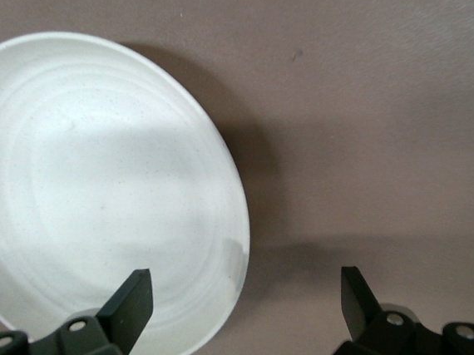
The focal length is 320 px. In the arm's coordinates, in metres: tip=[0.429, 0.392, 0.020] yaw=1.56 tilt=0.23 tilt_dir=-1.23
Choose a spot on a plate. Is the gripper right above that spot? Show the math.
Plate: at (107, 181)
Spot straight below the gripper: (246, 273)
Offset right in the picture ~ -0.092 m
Offset up in the picture ~ 0.039 m
Picture right, in the arm's axes = (cos(yaw), sin(yaw)) = (cos(1.56), sin(1.56)) = (0.011, 1.000)
Picture up, in the arm's axes = (-sin(yaw), cos(yaw)) = (-1.000, 0.011)
Move = offset right * picture right + offset up * picture up = -0.092 * (0.011, 1.000) + 0.039 * (-1.000, 0.011) = (-0.040, -0.092) m
New position = tip + move = (0.429, 0.392) + (-0.040, -0.092) = (0.389, 0.300) m
Length of the move = sqrt((-0.040)**2 + (-0.092)**2) = 0.100 m
Lined up (within 0.02 m)? 0.100 >= 0.02, so no
